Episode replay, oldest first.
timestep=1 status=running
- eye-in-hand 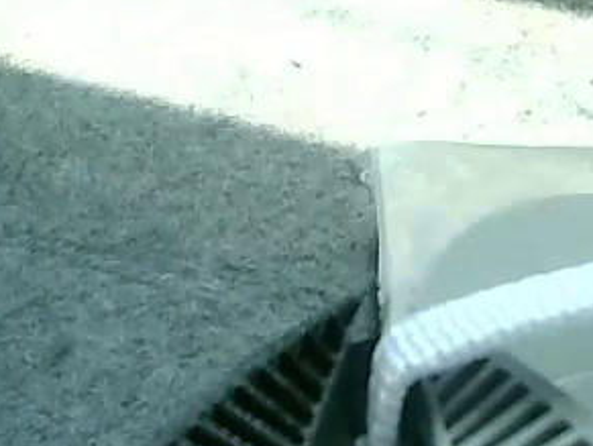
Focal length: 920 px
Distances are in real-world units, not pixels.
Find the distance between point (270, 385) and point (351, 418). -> 1.3cm.
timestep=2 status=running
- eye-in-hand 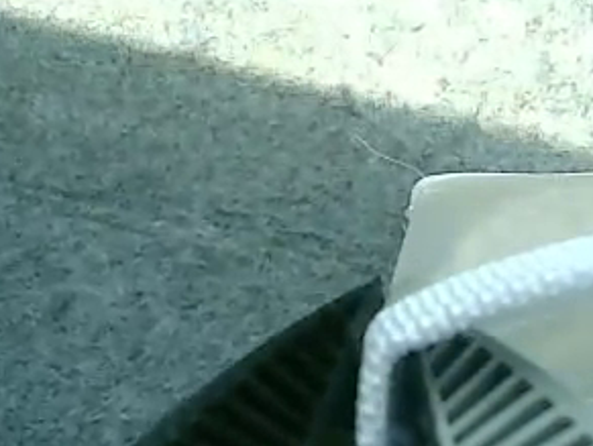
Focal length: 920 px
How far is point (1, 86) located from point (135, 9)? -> 5.1cm.
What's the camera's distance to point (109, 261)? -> 30.8cm.
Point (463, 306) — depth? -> 12.0cm.
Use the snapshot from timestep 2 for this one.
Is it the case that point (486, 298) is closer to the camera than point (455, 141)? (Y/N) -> Y.
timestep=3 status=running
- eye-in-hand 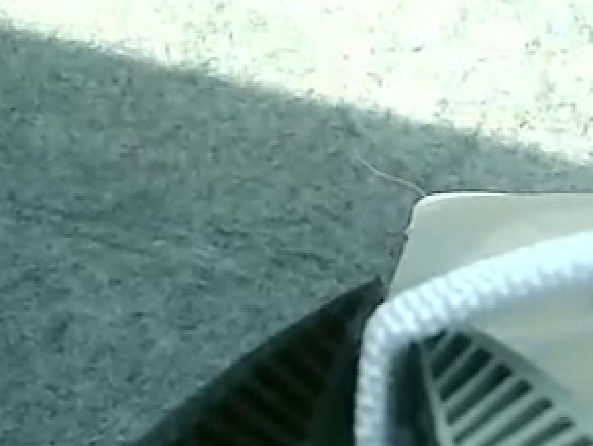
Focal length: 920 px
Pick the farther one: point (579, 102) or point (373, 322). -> Point (579, 102).
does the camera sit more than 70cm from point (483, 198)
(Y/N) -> N.
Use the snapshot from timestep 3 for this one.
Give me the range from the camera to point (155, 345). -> 30.2cm.
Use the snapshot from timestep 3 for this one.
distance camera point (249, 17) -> 31.5cm.
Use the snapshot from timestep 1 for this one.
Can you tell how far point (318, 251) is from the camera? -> 31.6cm.
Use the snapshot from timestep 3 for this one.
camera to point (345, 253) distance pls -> 29.8cm.
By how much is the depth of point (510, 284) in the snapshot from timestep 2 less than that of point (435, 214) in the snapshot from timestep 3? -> 17.5cm.
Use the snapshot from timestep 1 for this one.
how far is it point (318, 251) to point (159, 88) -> 9.0cm.
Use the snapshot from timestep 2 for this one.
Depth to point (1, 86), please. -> 32.2cm.
